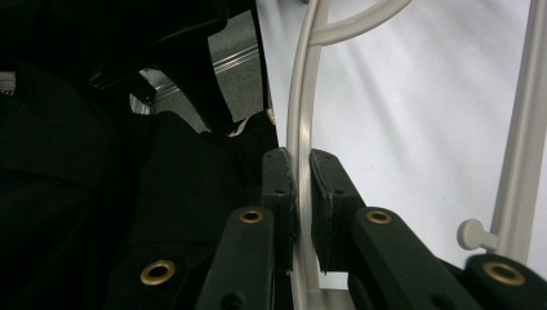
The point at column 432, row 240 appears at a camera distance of 17.8 cm.
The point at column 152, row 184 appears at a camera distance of 32.0 cm.
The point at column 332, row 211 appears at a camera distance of 7.8 cm.
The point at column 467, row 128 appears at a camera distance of 20.4 cm.
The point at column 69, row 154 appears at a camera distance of 26.2 cm.
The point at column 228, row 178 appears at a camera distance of 35.0 cm.
